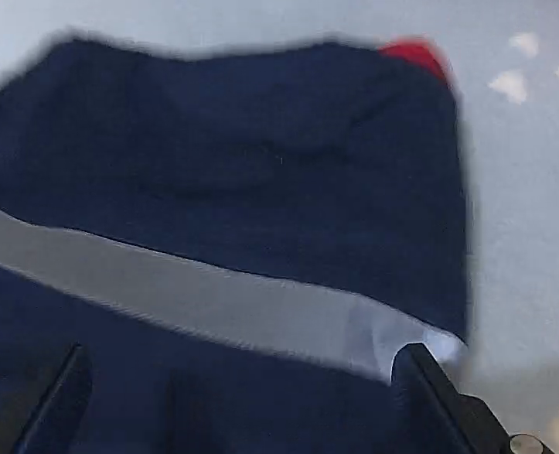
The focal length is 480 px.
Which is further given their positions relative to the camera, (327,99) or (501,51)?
(501,51)

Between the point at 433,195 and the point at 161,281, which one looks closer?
the point at 161,281

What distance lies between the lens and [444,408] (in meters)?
0.085

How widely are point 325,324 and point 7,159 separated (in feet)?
0.521

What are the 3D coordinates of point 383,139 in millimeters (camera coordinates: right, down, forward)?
(46, -38, 204)

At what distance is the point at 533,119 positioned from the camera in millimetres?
279

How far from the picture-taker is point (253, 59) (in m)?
0.229

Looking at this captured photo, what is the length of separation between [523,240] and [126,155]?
0.201 metres

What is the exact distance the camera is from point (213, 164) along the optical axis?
0.199 metres

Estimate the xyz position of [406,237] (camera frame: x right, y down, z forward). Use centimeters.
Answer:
(4.9, 0.4, 17.8)

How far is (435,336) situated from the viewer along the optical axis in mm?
159

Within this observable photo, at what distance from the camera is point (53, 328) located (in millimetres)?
157

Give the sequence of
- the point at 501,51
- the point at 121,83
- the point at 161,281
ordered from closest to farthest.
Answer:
the point at 161,281 < the point at 121,83 < the point at 501,51

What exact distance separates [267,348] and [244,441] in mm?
32

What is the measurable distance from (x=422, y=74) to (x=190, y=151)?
0.416 feet

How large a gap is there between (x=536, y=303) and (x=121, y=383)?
186 millimetres

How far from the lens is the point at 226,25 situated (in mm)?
349

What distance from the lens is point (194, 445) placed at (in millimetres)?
134

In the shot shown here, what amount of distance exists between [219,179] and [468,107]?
183 mm

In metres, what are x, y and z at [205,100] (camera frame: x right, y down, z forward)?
(-0.034, -0.059, 0.216)

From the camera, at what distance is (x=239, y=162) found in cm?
20.0

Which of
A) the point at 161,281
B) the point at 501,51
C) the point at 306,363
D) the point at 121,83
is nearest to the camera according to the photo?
the point at 306,363

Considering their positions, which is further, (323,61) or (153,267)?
(323,61)
